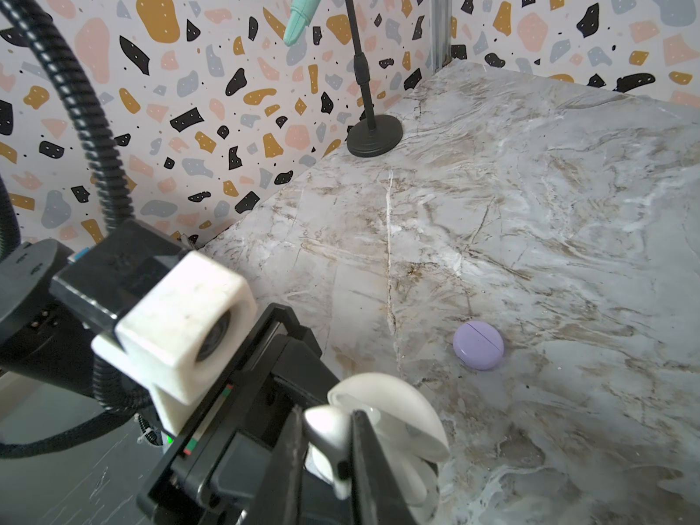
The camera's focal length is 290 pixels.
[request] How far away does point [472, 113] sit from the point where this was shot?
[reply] 58.2 cm
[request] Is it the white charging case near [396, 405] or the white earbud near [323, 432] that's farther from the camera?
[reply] the white charging case
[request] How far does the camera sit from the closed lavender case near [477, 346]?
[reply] 32.7 cm
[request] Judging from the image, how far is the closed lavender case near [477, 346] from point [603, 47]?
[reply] 54.1 cm
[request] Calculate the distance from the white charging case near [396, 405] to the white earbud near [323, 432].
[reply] 3.8 cm
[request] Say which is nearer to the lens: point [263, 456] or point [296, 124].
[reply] point [263, 456]
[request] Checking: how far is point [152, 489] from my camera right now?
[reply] 11.3 cm
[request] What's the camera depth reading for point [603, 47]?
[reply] 52.1 cm
